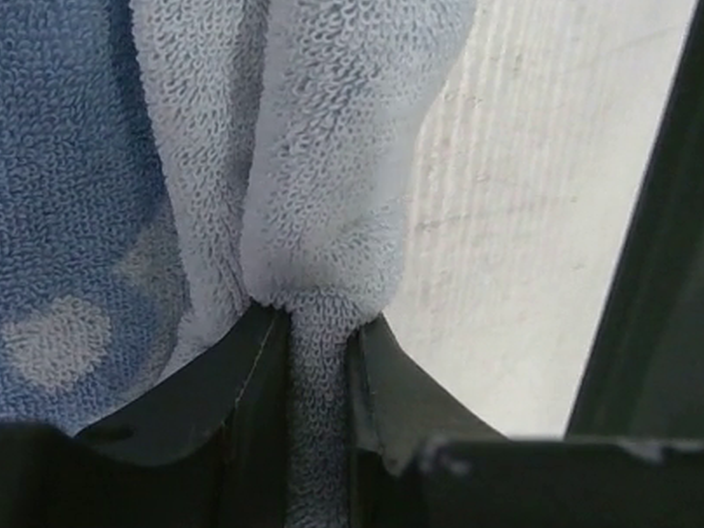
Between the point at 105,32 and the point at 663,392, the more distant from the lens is the point at 663,392.
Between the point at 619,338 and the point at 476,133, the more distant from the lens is the point at 619,338.
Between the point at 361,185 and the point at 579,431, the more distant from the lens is the point at 579,431.
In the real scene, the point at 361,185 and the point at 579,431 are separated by 18 centimeters, point to point.
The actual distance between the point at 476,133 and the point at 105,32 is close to 9 centimeters.
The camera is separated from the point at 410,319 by 19 centimeters.
